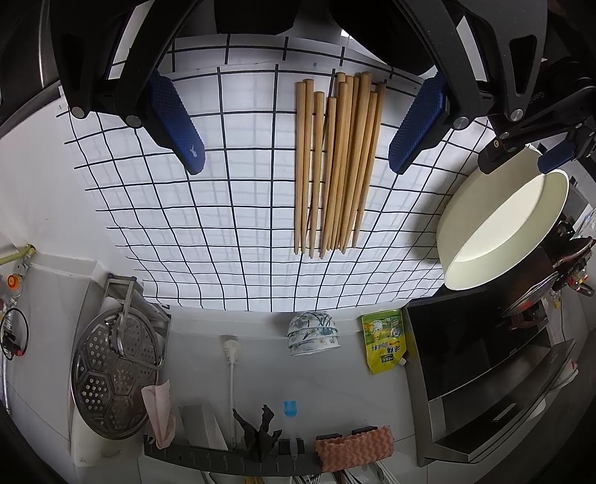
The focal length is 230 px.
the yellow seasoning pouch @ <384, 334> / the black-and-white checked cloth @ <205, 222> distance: 55 cm
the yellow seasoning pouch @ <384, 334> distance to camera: 56 cm
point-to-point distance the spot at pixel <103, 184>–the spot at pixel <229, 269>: 24 cm
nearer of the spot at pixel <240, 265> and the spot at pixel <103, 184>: the spot at pixel <103, 184>
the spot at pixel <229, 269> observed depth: 37 cm
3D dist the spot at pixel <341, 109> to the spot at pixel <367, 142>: 5 cm
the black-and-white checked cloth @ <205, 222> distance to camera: 28 cm
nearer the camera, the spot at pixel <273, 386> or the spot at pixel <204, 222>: the spot at pixel <204, 222>
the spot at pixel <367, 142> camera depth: 21 cm
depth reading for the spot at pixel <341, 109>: 18 cm
